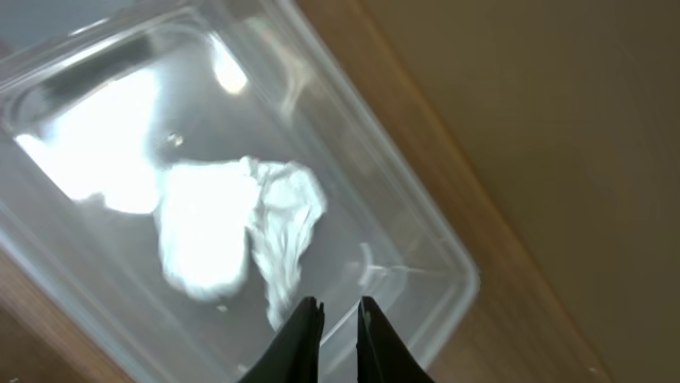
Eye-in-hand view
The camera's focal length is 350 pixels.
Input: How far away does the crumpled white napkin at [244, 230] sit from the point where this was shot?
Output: 27.5 centimeters.
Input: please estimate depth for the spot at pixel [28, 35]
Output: 23.5 centimeters.
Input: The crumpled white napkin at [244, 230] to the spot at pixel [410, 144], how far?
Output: 18.9 centimeters.
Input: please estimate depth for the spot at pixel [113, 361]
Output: 23.9 centimeters.
